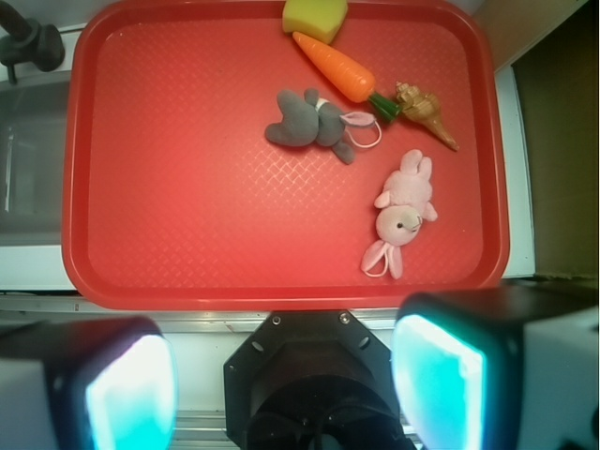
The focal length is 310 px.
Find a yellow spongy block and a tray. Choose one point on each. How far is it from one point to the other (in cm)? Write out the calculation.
Yellow spongy block: pixel (314, 17), depth ≈ 27.0 cm
Tray: pixel (188, 235), depth ≈ 28.4 cm
Gap across the image ≈ 22.9 cm
Depth gap = 28.4 − 27.0 = 1.4 cm
Straight-line distance = √(gap across the image² + depth gap²) = √(22.9² + 1.4²) = 22.9 cm
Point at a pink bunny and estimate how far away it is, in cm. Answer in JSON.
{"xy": [403, 211], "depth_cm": 25.2}
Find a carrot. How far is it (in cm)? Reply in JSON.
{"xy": [337, 68], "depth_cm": 27.0}
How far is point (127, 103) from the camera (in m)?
0.293
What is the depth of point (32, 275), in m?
0.294
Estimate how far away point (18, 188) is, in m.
0.299
